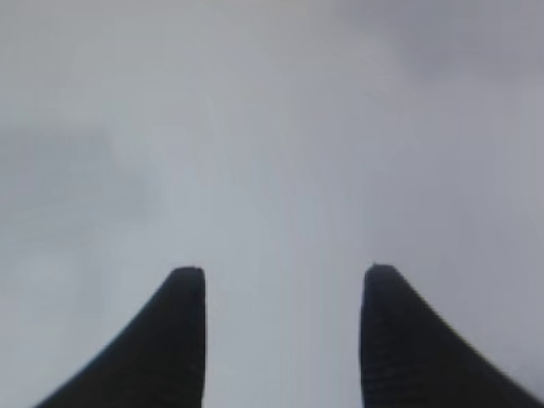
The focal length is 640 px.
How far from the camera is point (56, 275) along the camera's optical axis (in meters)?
0.331

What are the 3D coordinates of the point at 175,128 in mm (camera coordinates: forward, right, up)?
(324, -49, 38)

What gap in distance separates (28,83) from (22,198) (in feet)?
0.194

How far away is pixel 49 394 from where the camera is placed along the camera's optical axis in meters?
0.333

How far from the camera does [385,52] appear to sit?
315 mm

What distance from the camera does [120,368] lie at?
0.280ft

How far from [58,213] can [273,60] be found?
0.134 meters

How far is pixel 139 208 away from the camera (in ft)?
1.071

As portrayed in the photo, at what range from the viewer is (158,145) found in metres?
0.325

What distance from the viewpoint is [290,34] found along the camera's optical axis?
0.318m

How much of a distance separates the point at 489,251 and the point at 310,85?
0.388 feet

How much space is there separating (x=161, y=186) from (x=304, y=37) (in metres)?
0.104

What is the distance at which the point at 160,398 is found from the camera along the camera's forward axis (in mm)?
83

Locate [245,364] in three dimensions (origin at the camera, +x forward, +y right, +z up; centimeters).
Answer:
(32.5, -1.3, -7.8)

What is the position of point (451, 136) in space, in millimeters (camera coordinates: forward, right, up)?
(314, 88, 33)

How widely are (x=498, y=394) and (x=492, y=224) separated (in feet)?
0.810

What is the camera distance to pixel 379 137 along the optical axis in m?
0.316

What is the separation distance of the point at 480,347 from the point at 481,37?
0.149m
